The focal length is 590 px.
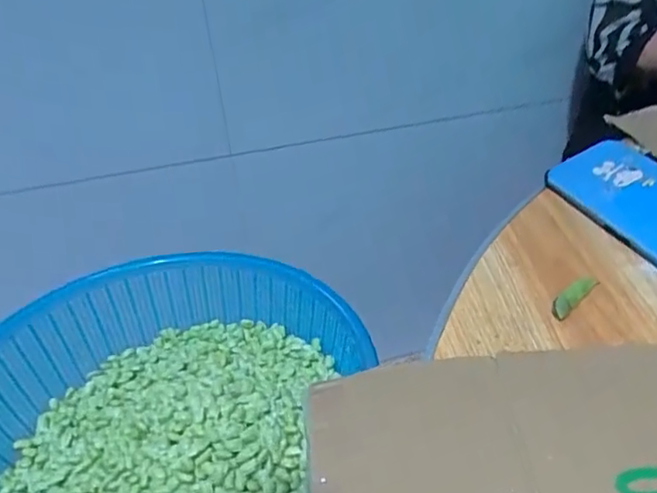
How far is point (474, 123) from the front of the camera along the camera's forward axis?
1000 mm

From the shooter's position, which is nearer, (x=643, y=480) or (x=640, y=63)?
(x=643, y=480)

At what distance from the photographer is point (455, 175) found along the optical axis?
1097 mm

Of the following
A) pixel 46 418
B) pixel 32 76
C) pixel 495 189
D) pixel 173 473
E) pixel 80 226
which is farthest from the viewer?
pixel 495 189

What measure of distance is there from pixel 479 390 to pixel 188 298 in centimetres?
43.7

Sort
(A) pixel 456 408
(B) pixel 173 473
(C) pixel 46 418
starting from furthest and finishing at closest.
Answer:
(C) pixel 46 418 > (B) pixel 173 473 > (A) pixel 456 408

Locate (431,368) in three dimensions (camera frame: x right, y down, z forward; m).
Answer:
(0.063, 0.075, 0.356)

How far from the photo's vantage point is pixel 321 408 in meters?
0.346

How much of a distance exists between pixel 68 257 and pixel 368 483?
684 millimetres

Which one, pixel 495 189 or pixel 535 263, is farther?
pixel 495 189

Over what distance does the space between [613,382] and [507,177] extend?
0.871m

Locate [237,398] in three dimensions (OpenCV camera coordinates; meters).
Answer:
(-0.081, 0.136, 0.529)

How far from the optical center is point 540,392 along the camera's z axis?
13.15 inches

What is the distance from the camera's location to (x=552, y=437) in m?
0.313

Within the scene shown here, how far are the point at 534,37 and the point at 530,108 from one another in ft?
0.567

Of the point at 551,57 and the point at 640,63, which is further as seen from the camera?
the point at 551,57

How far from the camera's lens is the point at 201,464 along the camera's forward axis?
0.475m

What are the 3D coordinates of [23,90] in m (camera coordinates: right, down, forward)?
(-0.229, -0.118, 0.450)

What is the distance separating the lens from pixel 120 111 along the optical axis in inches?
16.69

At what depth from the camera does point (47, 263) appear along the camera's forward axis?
85.3 centimetres

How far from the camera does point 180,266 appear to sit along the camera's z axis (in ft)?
2.220

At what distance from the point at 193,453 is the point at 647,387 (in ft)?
1.116

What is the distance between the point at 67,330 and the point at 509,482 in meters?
0.524
